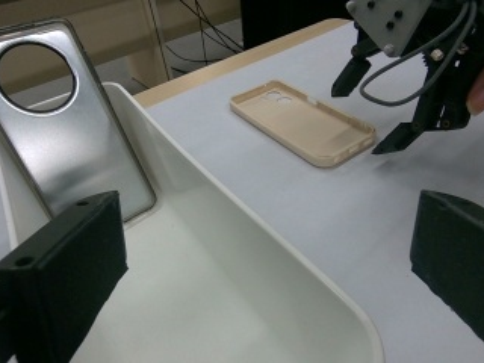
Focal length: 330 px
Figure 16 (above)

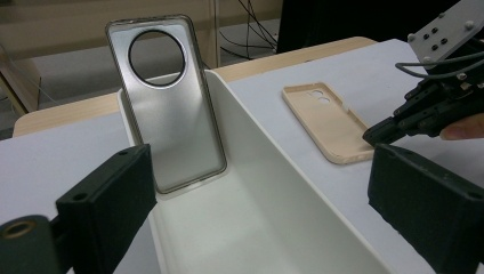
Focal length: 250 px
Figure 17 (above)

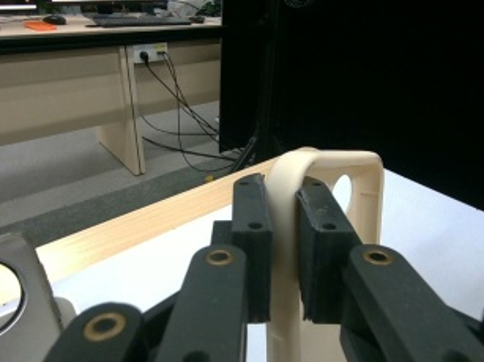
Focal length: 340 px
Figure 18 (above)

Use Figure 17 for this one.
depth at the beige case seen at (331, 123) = 35 centimetres.
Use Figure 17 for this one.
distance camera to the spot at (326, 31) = 143 centimetres.
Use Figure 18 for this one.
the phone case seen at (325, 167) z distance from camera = 13 centimetres.
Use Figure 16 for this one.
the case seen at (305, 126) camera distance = 37 centimetres.
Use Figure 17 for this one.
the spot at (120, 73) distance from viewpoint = 22 centimetres.
